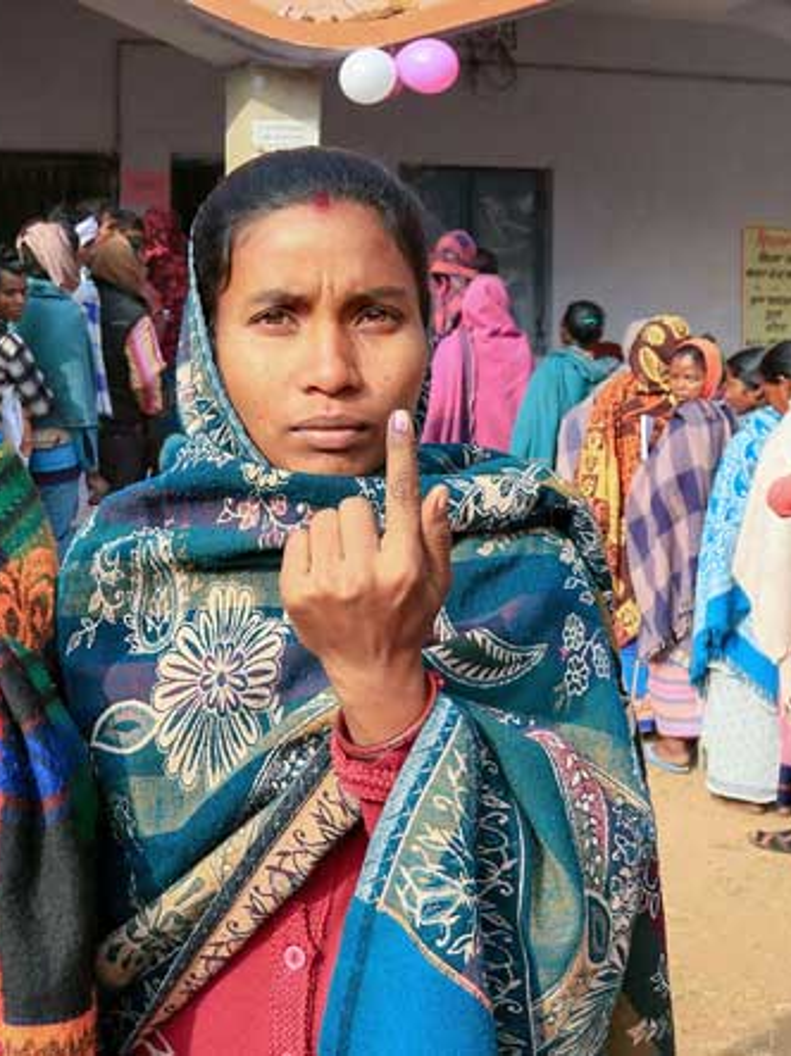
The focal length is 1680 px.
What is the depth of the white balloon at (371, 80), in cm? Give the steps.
Endpoints: (337, 76), (398, 76)
True size ≈ 31.9 cm
Size in the image = 398 - 337 = 61 px
Depth = focal length * true size / size in the image = 1680 * 31.9 / 61 = 878.6 cm
